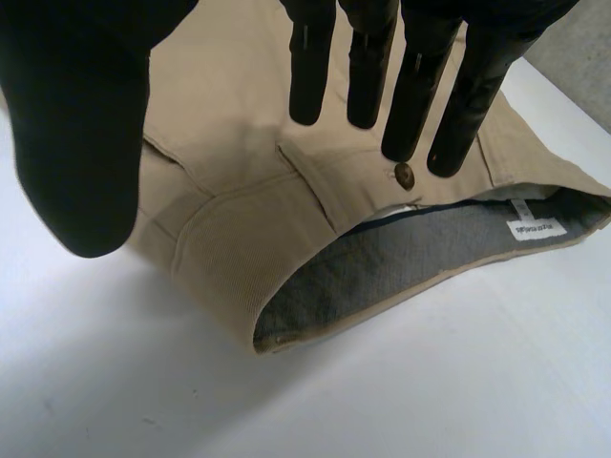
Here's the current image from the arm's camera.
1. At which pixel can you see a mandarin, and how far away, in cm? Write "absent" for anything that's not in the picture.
absent
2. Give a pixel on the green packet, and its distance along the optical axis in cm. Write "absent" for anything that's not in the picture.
absent
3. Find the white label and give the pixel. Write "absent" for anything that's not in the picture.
x=533, y=229
